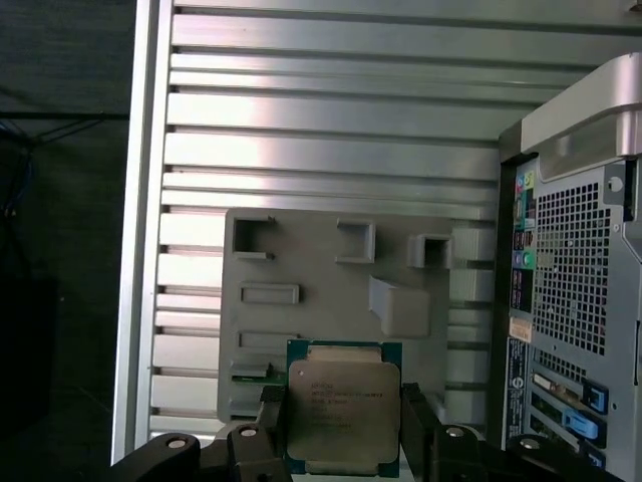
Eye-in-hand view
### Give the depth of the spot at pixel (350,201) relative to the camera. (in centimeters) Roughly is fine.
39 centimeters

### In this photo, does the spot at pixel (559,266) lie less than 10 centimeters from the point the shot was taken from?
no

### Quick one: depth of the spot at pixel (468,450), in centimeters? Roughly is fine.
10 centimeters

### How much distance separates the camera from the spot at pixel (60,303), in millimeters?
1249 millimeters

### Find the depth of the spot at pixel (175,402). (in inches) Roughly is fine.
15 inches

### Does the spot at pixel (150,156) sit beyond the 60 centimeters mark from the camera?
no

